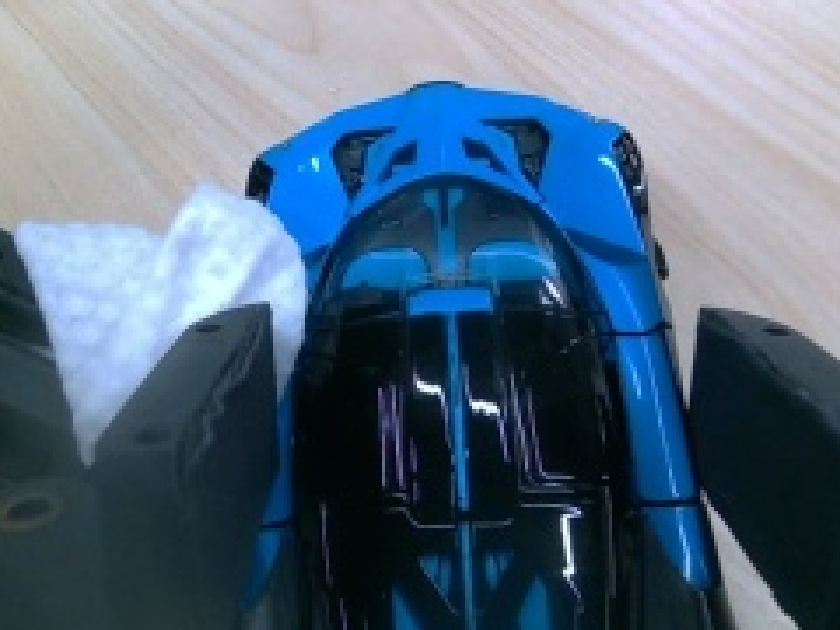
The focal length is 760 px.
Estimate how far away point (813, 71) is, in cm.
16.7
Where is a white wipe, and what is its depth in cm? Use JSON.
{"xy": [131, 281], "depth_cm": 8.6}
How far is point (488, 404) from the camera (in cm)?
9.4
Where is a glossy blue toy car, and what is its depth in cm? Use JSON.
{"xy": [484, 512], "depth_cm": 8.8}
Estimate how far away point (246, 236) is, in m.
0.091
